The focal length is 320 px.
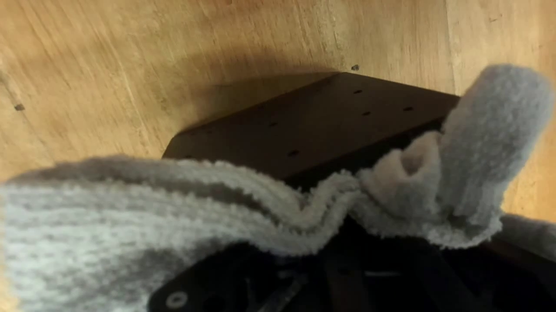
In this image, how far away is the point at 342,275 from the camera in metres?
0.085

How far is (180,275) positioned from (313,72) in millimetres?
179

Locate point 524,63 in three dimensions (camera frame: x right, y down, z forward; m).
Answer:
(0.199, -0.077, 0.260)

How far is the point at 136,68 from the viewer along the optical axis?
8.37 inches

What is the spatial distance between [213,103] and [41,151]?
0.122 m

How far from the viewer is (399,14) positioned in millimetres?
229

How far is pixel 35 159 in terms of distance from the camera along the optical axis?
221mm

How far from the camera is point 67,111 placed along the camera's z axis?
214 mm

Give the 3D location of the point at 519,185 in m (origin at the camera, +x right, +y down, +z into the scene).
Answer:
(0.228, 0.026, 0.302)

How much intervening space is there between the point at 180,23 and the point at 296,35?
7.8cm

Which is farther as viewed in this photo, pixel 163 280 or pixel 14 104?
pixel 14 104

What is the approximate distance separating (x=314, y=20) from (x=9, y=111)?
0.211 metres

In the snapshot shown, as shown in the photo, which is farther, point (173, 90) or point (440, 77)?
point (440, 77)

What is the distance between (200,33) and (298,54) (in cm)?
6.8

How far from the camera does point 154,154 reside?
234mm

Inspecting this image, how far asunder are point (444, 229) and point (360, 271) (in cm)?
2.7

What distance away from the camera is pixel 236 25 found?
0.214 m

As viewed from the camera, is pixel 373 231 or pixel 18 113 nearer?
pixel 373 231

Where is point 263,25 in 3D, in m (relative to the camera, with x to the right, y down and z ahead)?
(-0.010, -0.090, 0.216)

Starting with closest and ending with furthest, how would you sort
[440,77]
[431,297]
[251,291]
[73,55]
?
[431,297]
[251,291]
[73,55]
[440,77]

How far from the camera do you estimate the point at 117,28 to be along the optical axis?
0.665ft

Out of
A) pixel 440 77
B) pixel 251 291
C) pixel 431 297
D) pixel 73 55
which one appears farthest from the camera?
pixel 440 77

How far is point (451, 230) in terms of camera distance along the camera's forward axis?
9.0 centimetres
